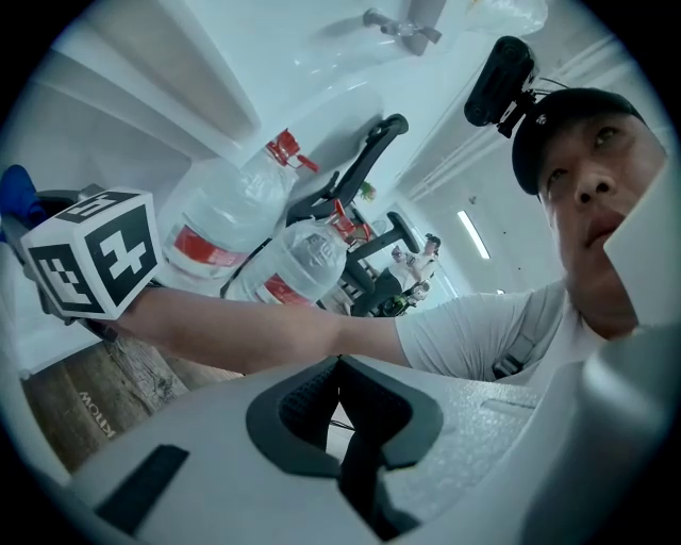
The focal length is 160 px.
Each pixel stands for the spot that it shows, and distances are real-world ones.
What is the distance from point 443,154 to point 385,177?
52.80 inches

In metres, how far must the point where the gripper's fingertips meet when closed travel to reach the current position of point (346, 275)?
0.659

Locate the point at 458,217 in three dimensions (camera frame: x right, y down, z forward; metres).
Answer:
(2.633, -1.240, 3.035)

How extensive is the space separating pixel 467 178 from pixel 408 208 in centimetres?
185.5

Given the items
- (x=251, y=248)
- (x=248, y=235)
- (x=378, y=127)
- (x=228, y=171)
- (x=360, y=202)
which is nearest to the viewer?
(x=228, y=171)

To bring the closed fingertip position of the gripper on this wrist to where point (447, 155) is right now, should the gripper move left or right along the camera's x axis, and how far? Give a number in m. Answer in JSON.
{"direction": "right", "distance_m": 1.817}

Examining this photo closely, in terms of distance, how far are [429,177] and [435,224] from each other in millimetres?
1446

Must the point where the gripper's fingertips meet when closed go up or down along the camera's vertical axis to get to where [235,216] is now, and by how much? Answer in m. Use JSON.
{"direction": "up", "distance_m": 0.165}

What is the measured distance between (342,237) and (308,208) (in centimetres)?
29.0

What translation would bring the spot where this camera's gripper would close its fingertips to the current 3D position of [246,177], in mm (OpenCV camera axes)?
(-184, -233, 141)

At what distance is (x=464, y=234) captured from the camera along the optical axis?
3.150 metres

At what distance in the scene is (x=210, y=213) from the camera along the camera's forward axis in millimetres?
240

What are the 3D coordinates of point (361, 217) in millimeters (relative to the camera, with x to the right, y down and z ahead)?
(160, -427, 1197)

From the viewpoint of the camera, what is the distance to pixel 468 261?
3.462 metres

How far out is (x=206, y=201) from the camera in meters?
0.227

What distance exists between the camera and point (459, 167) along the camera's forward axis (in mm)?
2016

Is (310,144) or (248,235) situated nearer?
(248,235)

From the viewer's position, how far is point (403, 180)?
358.9cm

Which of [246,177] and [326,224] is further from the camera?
[326,224]

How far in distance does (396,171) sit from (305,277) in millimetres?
2663

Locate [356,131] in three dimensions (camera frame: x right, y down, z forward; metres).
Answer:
(0.091, -0.783, 0.718)

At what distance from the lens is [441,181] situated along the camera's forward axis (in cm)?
259.6

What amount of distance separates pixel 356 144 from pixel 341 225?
2.406 ft

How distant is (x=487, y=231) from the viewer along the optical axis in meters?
2.570

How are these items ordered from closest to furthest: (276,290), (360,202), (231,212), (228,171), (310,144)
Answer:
(228,171) → (231,212) → (276,290) → (310,144) → (360,202)

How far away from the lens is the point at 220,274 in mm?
346

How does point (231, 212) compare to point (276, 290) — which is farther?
point (276, 290)
